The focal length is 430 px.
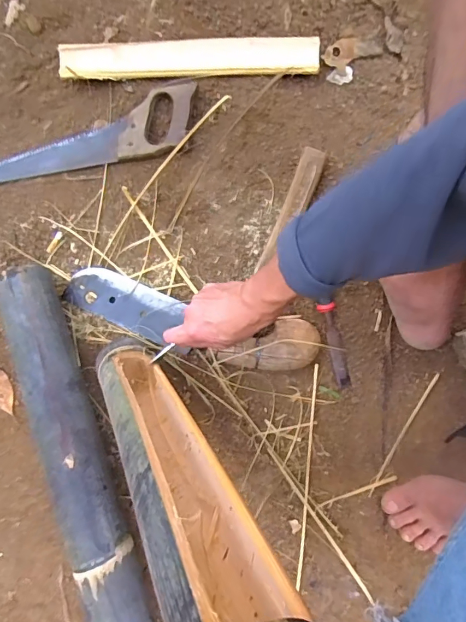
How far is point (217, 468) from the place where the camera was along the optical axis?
0.37 metres

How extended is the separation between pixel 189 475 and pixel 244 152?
487 millimetres

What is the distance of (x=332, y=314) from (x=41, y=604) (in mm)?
576

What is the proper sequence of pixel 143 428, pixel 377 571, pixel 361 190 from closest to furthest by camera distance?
pixel 361 190, pixel 143 428, pixel 377 571

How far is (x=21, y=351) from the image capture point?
21.93 inches

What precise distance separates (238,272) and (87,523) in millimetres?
397

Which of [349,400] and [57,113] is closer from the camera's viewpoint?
[349,400]

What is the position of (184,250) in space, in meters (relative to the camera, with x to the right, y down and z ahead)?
(-0.075, -0.091, 0.664)

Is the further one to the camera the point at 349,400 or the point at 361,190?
the point at 349,400

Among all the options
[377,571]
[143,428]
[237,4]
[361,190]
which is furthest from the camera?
[237,4]

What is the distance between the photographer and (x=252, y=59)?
68.3 cm

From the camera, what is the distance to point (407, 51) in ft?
2.37

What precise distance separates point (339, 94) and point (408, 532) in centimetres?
66.0

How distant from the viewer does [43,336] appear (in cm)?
56.6

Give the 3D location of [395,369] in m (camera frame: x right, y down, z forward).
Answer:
(0.239, 0.088, 0.650)

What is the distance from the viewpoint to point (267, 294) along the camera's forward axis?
1.575 ft

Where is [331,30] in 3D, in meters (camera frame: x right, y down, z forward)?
(0.154, -0.441, 0.708)

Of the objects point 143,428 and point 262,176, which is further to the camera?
point 262,176

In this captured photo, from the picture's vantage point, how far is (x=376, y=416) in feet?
2.07

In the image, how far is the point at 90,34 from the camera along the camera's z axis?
2.373 feet

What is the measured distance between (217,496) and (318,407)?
0.29 m

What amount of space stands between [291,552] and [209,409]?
8.84 inches

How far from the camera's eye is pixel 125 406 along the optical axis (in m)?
0.44
